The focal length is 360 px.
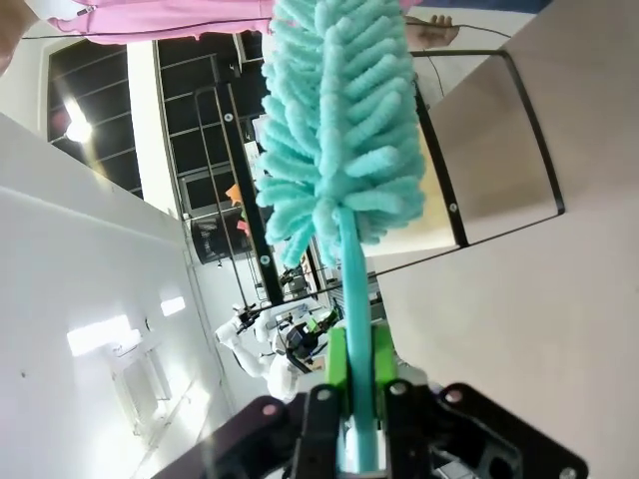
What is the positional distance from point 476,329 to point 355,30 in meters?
0.578

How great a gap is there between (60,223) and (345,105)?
302.5 centimetres

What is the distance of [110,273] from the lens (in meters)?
3.017

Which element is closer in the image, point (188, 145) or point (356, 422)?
point (356, 422)

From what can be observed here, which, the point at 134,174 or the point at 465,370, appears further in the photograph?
the point at 134,174

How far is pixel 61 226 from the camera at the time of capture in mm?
2420

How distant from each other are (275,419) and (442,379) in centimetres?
79.9

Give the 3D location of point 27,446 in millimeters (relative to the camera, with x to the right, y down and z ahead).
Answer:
(-1541, 1065, 1306)

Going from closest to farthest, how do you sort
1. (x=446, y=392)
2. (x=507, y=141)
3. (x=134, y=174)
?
(x=446, y=392), (x=507, y=141), (x=134, y=174)

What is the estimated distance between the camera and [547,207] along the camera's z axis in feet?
1.198

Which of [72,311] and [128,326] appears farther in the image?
[128,326]

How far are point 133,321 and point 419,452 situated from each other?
3625mm

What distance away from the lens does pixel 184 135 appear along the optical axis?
5035 mm

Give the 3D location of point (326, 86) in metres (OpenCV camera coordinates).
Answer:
(0.006, -0.069, 0.144)

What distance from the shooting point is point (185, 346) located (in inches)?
168.18

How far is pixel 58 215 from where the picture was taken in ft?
7.875

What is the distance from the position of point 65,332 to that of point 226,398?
343.9 centimetres

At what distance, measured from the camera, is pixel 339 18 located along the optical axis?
0.484ft

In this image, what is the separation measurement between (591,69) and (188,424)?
423.6 cm

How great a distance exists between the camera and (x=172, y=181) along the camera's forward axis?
16.413 feet

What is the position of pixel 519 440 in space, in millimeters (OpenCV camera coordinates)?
(53, 49, 74)

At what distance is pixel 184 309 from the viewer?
461.2 centimetres

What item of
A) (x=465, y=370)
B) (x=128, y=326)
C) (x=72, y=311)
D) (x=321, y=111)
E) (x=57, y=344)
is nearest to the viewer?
(x=321, y=111)
